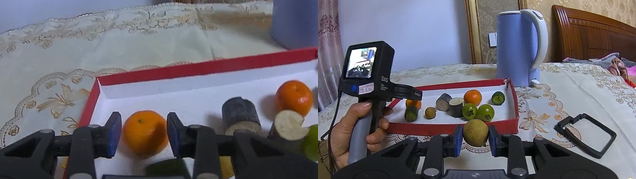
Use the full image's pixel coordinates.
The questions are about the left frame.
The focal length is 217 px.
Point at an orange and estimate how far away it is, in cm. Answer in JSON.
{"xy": [146, 132], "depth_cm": 17.6}
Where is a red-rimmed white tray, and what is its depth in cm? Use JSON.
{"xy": [105, 92], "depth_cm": 26.7}
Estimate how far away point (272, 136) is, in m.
0.154
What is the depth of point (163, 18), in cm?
48.3
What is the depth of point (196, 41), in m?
0.369
